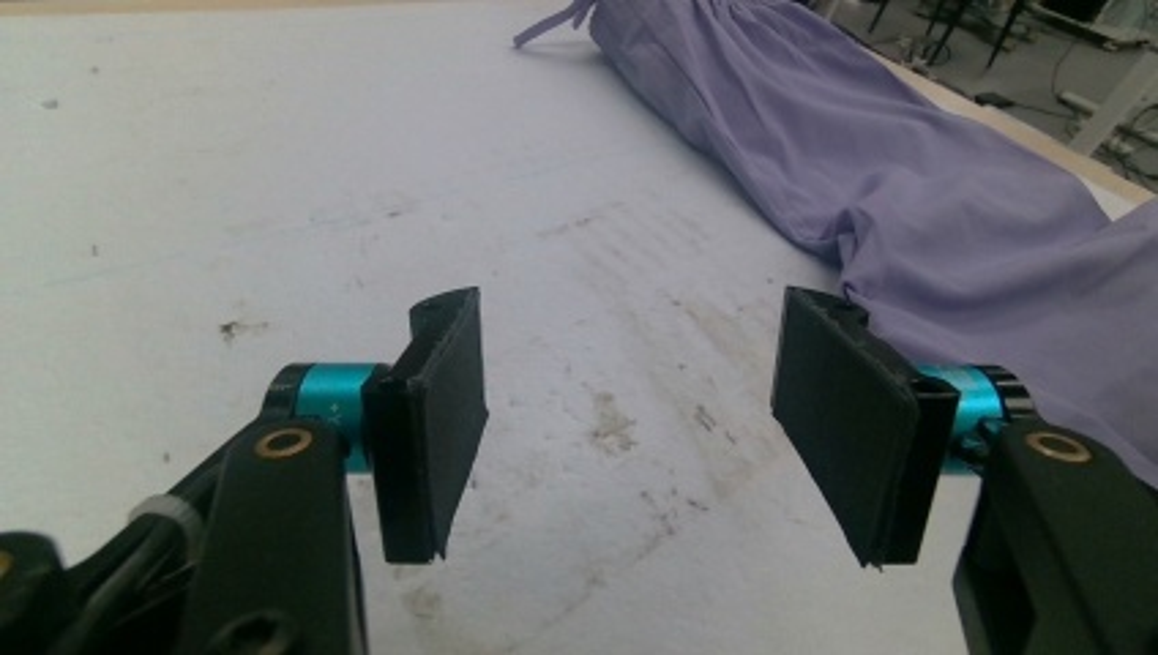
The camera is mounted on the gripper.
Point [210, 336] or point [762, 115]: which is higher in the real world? point [762, 115]
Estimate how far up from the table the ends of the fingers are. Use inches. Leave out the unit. 2.3
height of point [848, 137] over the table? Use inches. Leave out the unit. 0.7
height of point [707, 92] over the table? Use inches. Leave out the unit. 1.0
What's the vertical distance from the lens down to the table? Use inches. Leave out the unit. 5.6
